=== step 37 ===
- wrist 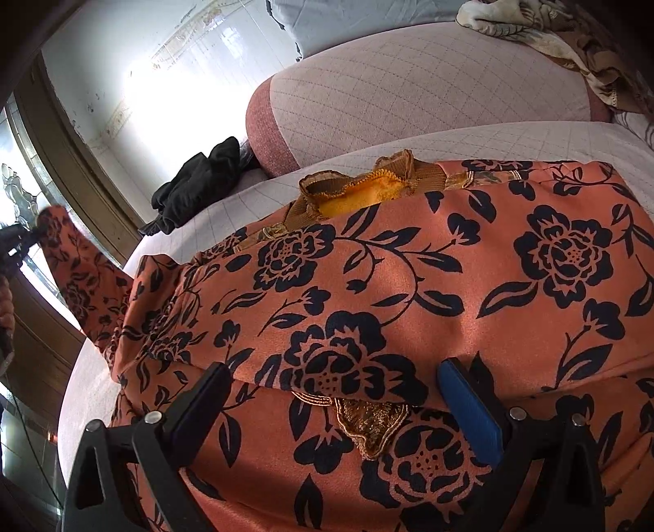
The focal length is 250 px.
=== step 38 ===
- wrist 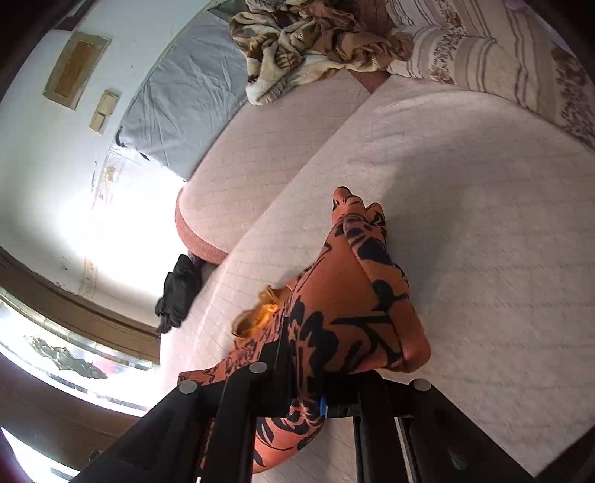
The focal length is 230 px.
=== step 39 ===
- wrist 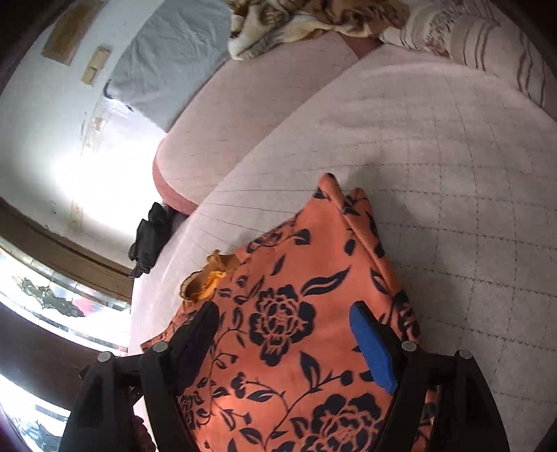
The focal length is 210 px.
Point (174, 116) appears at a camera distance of 51 cm.
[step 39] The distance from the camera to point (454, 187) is 13 cm.
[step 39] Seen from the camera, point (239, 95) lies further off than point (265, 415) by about 27 cm.
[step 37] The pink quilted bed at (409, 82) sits 28 cm from the camera.
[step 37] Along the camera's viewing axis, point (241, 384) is 13 cm out.
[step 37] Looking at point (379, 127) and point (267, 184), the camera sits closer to point (379, 127).
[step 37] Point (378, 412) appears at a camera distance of 10 cm.
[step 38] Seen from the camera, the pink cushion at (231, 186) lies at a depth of 55 cm.
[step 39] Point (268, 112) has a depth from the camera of 42 cm.
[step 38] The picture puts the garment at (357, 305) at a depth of 8 cm.
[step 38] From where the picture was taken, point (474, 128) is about 20 cm away.
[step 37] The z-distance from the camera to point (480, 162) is 17 cm.
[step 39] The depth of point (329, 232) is 18 cm.
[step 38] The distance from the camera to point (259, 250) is 48 cm.
